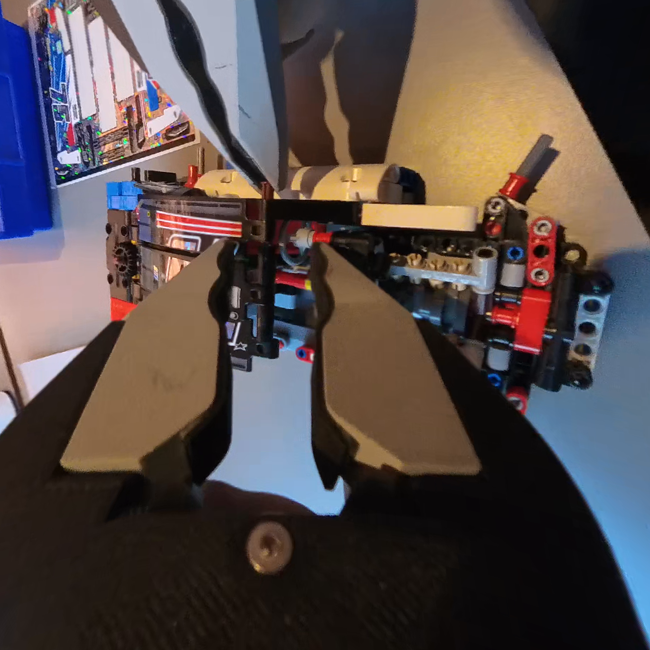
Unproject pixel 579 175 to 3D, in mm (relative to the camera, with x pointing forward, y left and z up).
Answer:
(153, -93, 58)

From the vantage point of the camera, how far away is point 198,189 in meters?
0.173

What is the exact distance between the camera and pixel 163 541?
0.052m

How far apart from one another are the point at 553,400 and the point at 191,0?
0.652 ft

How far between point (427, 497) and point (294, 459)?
0.198 m

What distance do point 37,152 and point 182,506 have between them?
0.398 meters

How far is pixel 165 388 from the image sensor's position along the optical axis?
0.074 metres

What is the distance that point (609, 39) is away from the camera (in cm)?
15.0

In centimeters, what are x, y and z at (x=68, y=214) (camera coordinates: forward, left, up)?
(31.5, 24.2, 10.5)

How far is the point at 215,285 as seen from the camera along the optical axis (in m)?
0.102

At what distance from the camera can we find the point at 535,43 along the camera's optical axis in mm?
147

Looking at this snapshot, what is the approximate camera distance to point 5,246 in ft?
1.268

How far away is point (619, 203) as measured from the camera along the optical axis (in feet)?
0.494

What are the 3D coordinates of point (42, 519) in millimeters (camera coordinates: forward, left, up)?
(55, 42, -28)

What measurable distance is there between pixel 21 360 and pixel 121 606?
0.512 m

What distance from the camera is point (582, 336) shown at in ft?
0.483
